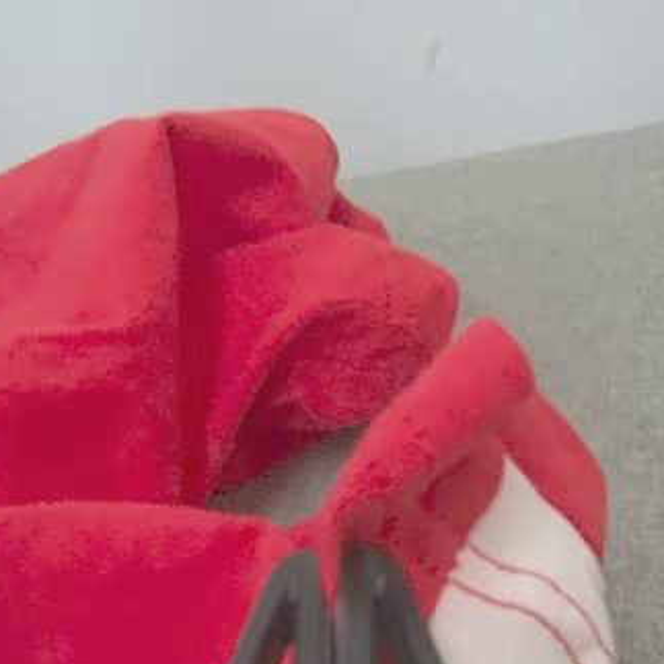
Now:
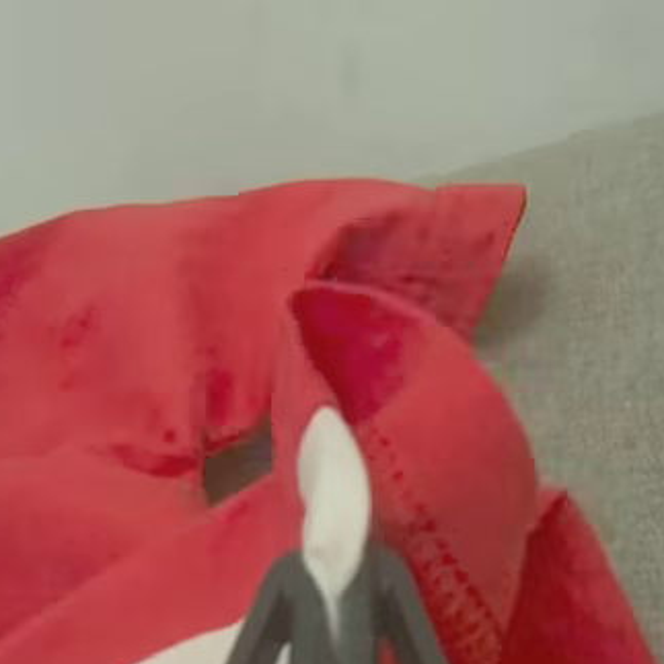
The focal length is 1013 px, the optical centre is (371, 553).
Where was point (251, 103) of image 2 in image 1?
[340, 71]
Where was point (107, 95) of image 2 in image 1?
[209, 46]
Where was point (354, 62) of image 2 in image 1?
[439, 46]
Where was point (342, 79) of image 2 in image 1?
[425, 59]
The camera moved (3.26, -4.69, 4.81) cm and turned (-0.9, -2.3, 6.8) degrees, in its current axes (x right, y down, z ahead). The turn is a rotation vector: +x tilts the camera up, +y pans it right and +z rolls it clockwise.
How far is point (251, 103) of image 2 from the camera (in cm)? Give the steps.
Same point in image 1: (340, 71)
Lens distortion: small
Corrected for the turn = (340, 71) rotated by (0.9, 2.3, -6.8) degrees = (322, 57)
Disparity in x = 322 - 251 = 71 px
Pixels from centre = 322 - 371 = -49 px
Depth = (focal length * move right - pixels from centre * move ahead) / disparity = (1013 * 3.26 - (-49) * 4.81) / 71 = (3302.38 - (-235.69)) / 71 = 3538.07 / 71 = 49.8 cm
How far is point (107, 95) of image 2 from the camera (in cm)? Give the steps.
Same point in image 1: (209, 46)
Lens distortion: small
Corrected for the turn = (209, 46) rotated by (0.9, 2.3, -6.8) degrees = (190, 50)
Disparity in x = 190 - 107 = 83 px
Pixels from centre = 190 - 371 = -181 px
Depth = (focal length * move right - pixels from centre * move ahead) / disparity = (1013 * 3.26 - (-181) * 4.81) / 83 = (3302.38 - (-870.61)) / 83 = 4172.99 / 83 = 50.3 cm
